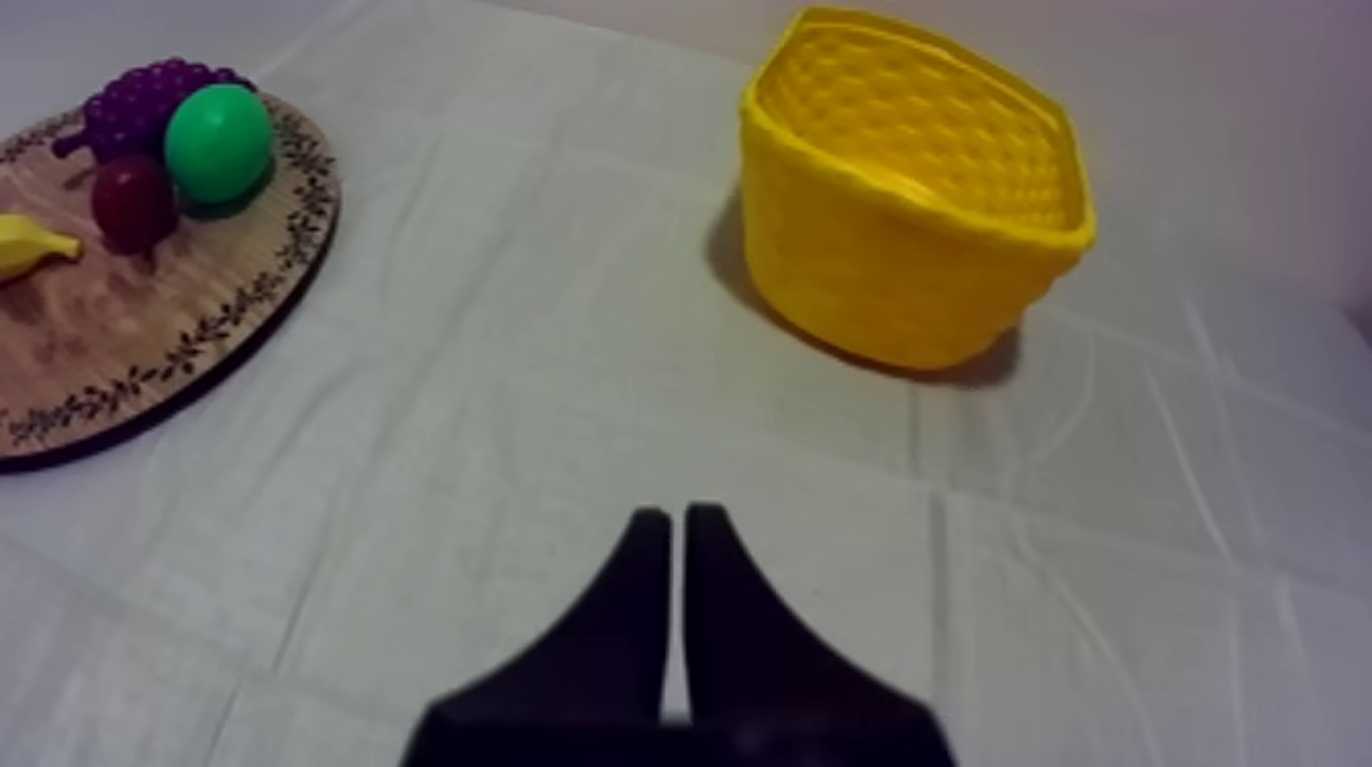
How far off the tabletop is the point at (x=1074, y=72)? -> It's 87mm up.
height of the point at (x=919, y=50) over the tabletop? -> It's 98mm up.
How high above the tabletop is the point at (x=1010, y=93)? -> Its height is 98mm.
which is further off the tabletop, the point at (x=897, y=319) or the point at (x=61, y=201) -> It's the point at (x=897, y=319).
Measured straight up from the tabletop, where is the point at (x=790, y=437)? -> It's 0mm up.
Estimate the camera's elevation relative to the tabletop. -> It's 264mm up.
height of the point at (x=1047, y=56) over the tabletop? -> Its height is 91mm.
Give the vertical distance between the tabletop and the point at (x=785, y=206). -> Its height is 68mm.
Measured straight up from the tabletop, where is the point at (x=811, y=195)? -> Its height is 82mm.
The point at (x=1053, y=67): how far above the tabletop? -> It's 84mm up.
